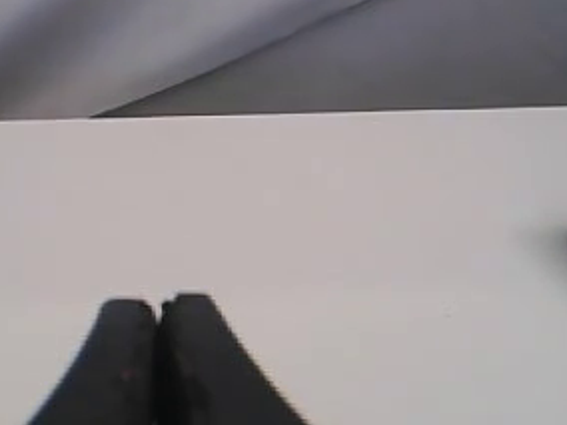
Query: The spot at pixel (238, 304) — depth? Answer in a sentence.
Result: The distance between the lens and the spot at pixel (238, 304) is 19.7 in.
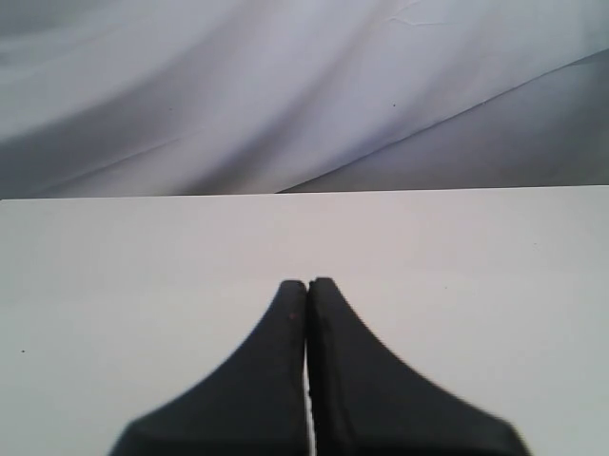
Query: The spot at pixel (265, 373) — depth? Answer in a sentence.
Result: The distance between the lens and the spot at pixel (265, 373) is 2.9 in.
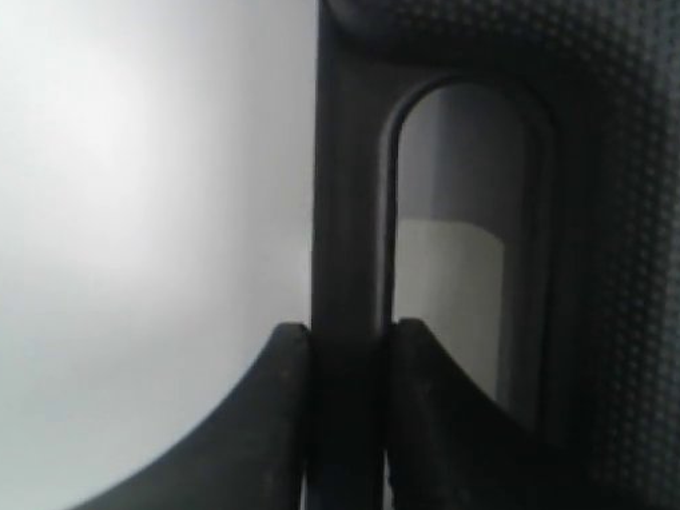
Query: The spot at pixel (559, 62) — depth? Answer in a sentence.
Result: The distance between the lens and the spot at pixel (559, 62) is 3.4 in.
